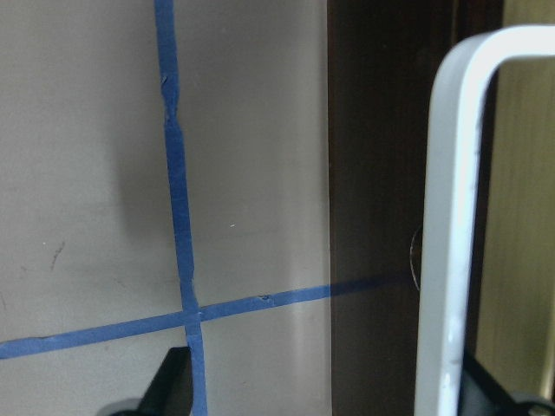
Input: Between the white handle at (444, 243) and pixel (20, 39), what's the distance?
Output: 8.6 inches
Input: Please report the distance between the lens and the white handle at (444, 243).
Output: 5.2 inches
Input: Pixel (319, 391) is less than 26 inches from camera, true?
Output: yes
